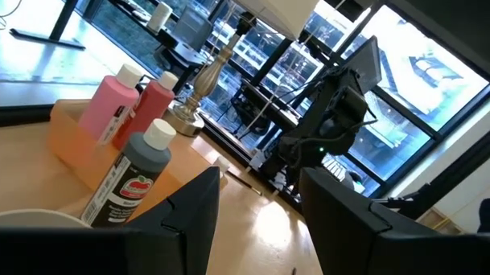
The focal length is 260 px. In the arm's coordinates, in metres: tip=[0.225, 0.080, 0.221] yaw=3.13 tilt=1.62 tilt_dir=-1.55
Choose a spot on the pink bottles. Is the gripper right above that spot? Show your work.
Pink bottles: at (113, 102)
Going straight down, the gripper lands: below the image
Gap right in the image ≈ -0.129 m
Gap up in the image ≈ 0.237 m
Image right, in the arm's axes = (cos(yaw), sin(yaw)) = (cos(3.13), sin(3.13)) = (-1.000, 0.012)
Image up, in the arm's axes = (-sin(yaw), cos(yaw)) = (-0.012, -1.000)
Move = gap right × image right + gap up × image up = -0.129 × (-1.000, 0.012) + 0.237 × (-0.012, -1.000) = (0.126, -0.239) m
Target = tip + move = (0.225, 0.080) + (0.126, -0.239) = (0.351, -0.159) m
Length of the move = √(0.126² + (-0.239)²) = 0.270 m
Lined up (within 0.02 m)? 0.270 ≥ 0.02, so no
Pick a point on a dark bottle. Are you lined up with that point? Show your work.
Dark bottle: at (132, 178)
Going straight down, the gripper lands: below the image
Gap right in the image ≈ -0.048 m
Gap up in the image ≈ 0.143 m
Image right, in the arm's axes = (cos(yaw), sin(yaw)) = (cos(3.13), sin(3.13)) = (-1.000, 0.012)
Image up, in the arm's axes = (-sin(yaw), cos(yaw)) = (-0.012, -1.000)
Move = gap right × image right + gap up × image up = -0.048 × (-1.000, 0.012) + 0.143 × (-0.012, -1.000) = (0.046, -0.144) m
Target = tip + move = (0.225, 0.080) + (0.046, -0.144) = (0.271, -0.064) m
Length of the move = √(0.046² + (-0.144)²) = 0.151 m
Lined up (within 0.02 m)? 0.151 ≥ 0.02, so no
